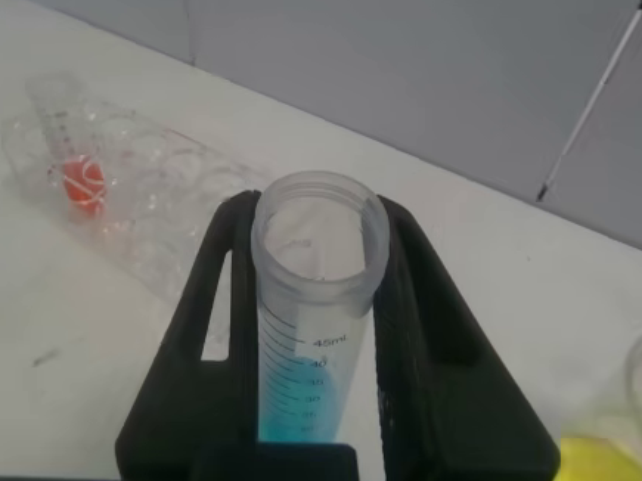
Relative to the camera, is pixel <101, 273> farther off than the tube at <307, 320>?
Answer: Yes
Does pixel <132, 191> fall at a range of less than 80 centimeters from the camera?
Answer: Yes
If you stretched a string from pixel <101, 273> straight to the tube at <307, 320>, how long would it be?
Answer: 282 millimeters
